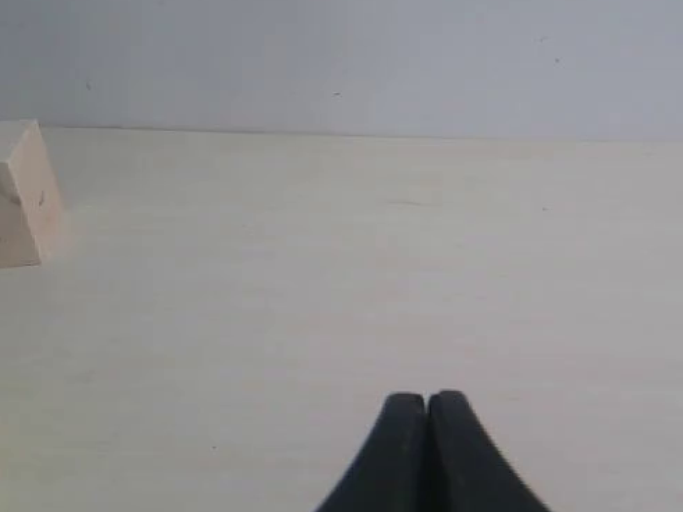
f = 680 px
Q: Is the large pale wood cube @ column 17, row 189 rightward of where the gripper currently is?
A: No
Q: The large pale wood cube @ column 17, row 189: how far in front of the fingers, along the direction the hand points, in millimeters?
A: 356
